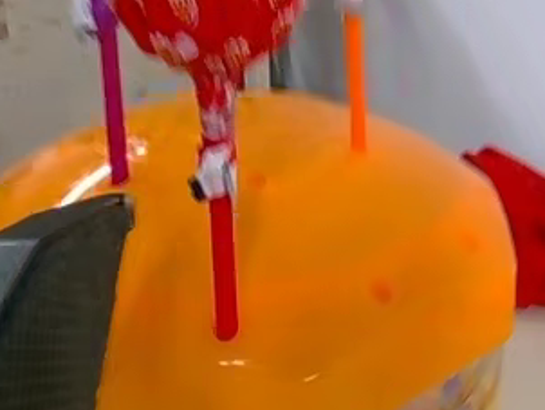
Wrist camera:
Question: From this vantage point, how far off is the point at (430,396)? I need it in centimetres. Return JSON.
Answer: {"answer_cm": 15}

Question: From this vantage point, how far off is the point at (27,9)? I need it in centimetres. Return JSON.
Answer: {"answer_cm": 94}

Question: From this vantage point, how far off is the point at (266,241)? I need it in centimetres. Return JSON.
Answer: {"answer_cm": 16}

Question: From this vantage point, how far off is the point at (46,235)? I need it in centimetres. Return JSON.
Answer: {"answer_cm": 8}

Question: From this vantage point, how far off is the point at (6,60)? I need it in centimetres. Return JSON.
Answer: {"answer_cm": 95}

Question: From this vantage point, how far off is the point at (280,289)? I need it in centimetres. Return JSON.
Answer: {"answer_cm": 15}

